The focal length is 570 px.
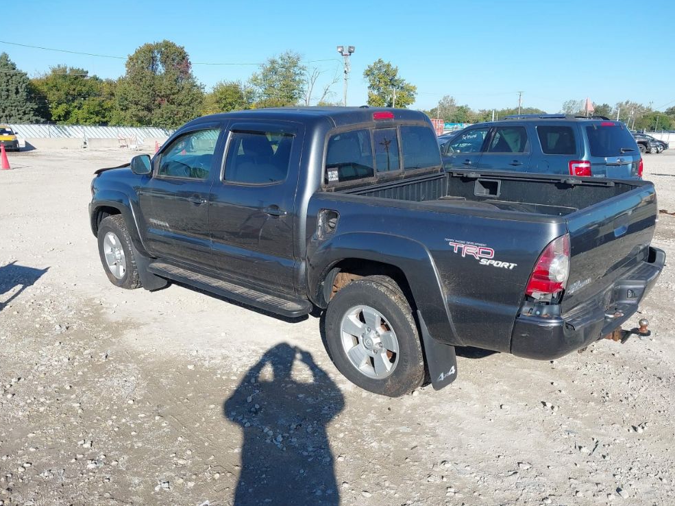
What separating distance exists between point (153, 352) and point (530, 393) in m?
3.11

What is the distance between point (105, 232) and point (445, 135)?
59.3ft

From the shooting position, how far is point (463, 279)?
11.4 ft

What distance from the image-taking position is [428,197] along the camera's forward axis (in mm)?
5437

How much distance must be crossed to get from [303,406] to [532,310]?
1.71m

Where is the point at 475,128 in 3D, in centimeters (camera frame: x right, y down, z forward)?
(248, -223, 1020)

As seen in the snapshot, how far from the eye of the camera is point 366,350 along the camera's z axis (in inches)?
164

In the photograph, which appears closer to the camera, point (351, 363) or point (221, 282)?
point (351, 363)

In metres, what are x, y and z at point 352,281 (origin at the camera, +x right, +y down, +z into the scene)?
(0.11, 0.21, 4.19)

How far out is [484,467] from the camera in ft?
10.8

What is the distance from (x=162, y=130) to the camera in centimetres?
4837

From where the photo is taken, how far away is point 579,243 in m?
3.31

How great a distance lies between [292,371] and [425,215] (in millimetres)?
1753

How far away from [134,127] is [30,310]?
158ft

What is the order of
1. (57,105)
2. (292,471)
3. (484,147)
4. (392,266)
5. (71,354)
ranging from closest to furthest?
(292,471), (392,266), (71,354), (484,147), (57,105)

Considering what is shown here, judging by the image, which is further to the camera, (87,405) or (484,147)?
(484,147)

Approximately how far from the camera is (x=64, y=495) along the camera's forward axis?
3.12 m

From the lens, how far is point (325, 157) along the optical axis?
437 cm

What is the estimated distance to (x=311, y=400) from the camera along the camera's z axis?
4067mm

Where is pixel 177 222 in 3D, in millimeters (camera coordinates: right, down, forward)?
(-1538, -293, 5503)

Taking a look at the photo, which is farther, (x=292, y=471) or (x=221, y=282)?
(x=221, y=282)

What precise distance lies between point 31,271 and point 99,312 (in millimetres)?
2079

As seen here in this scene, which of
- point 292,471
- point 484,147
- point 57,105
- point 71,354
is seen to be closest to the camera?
point 292,471
